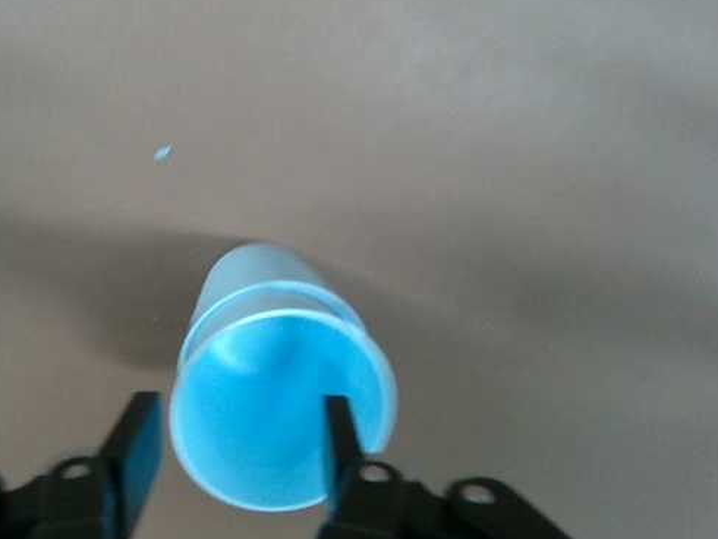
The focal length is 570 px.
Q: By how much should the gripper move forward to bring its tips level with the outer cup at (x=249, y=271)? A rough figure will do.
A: 8 centimeters.
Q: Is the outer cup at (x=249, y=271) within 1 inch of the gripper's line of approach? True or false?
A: False.
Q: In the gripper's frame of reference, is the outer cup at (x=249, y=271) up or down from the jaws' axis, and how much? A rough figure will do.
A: Up: 4 centimeters.
